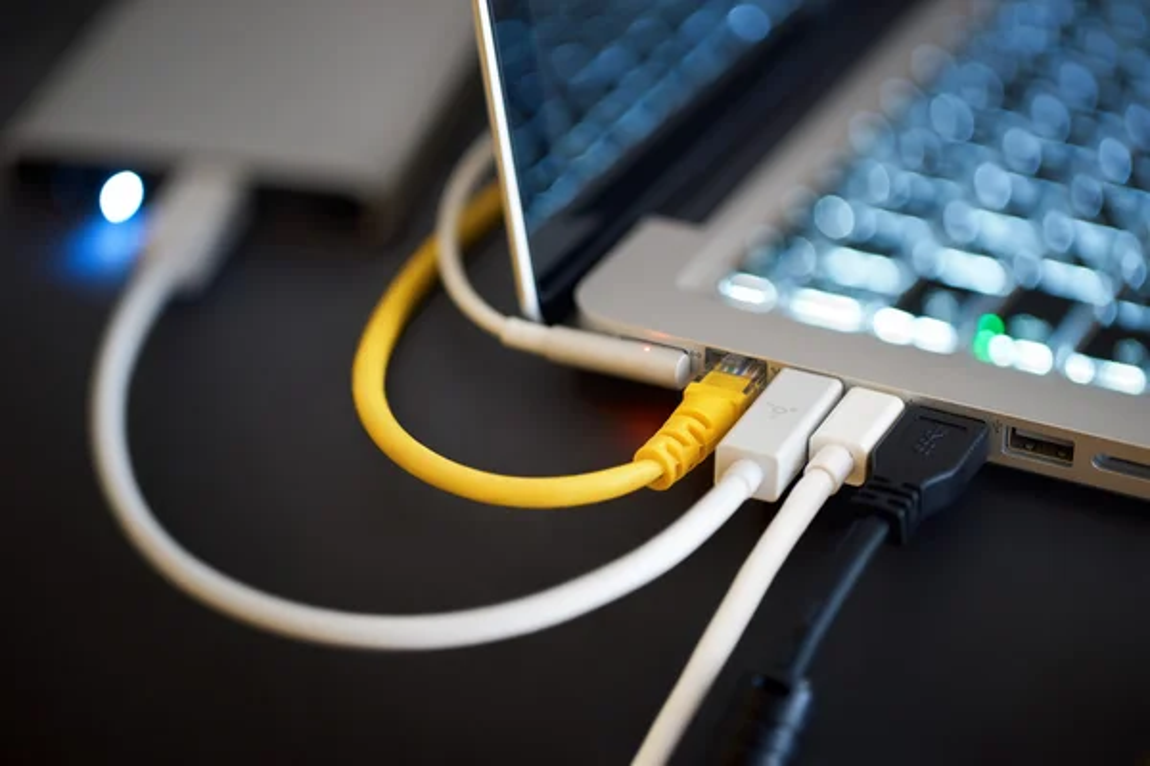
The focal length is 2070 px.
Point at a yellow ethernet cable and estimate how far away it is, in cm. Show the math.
Position in the image: (535, 491)
Edges: (359, 353), (708, 452)
Size in pixels = sqrt((708 - 359)^2 + (452 - 353)^2) = 363 px
True size ≈ 6.0 cm
Distance from the camera = focal length * true size / size in pixels = 2070 * 6.0 / 363 = 34.2 cm
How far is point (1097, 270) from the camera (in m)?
0.377
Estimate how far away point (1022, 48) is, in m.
0.456
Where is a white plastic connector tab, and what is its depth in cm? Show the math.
Position in the image: (600, 353)
Edges: (503, 332), (689, 372)
Size in pixels = sqrt((689 - 503)^2 + (372 - 332)^2) = 190 px
True size ≈ 3.4 cm
Distance from the camera = focal length * true size / size in pixels = 2070 * 3.4 / 190 = 37.0 cm
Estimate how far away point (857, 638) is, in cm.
32.6
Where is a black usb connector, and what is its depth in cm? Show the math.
Position in the image: (922, 468)
Edges: (876, 514), (972, 418)
Size in pixels = sqrt((972 - 876)^2 + (514 - 418)^2) = 136 px
True size ≈ 2.2 cm
Distance from the camera = focal length * true size / size in pixels = 2070 * 2.2 / 136 = 33.5 cm
